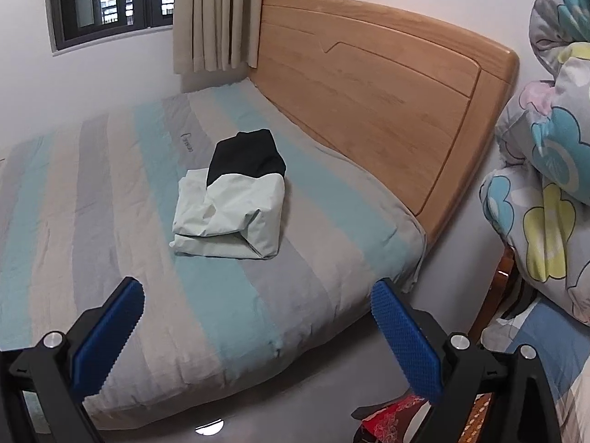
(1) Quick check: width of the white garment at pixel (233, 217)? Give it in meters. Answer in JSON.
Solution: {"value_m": 0.277}
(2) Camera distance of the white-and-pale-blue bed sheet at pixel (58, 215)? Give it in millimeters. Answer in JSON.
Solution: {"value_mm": 772}
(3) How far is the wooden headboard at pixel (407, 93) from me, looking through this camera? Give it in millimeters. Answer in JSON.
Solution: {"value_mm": 709}
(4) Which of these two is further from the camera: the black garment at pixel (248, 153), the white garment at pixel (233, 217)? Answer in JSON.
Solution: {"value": "black garment"}
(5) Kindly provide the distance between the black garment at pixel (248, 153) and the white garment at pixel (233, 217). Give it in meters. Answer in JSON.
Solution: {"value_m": 0.222}
